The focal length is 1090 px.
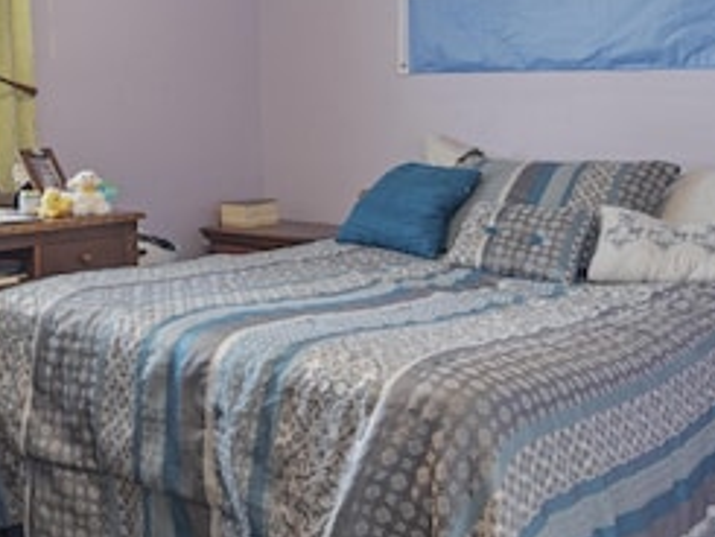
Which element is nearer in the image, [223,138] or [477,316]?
[477,316]

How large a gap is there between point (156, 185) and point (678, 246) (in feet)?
6.36

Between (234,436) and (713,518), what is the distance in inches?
42.5

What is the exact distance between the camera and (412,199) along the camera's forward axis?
3.62m

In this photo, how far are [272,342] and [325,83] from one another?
7.95 feet

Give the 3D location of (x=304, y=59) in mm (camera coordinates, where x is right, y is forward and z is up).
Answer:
(-219, 4556, 878)

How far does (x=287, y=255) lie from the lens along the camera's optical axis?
136 inches

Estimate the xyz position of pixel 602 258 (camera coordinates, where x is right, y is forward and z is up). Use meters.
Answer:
(0.67, 3.23, 0.04)

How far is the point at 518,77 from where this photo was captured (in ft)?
13.3

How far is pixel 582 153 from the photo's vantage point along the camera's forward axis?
13.0 feet

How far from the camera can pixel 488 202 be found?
11.8 feet

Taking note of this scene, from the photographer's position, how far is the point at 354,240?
3.67 m

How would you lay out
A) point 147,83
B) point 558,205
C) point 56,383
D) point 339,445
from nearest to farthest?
point 339,445
point 56,383
point 558,205
point 147,83

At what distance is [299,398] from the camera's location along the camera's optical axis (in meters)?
2.13

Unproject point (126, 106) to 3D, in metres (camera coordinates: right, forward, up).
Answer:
(-0.88, 4.06, 0.62)

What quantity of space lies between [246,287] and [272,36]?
6.75 ft

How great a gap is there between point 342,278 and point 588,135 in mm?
1276

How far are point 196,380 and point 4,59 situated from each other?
170 cm

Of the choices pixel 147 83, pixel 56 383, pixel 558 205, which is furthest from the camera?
pixel 147 83

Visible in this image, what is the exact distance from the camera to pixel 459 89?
4.18 meters

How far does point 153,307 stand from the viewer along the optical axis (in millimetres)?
2519

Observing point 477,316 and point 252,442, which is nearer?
point 252,442

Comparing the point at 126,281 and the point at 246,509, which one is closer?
the point at 246,509
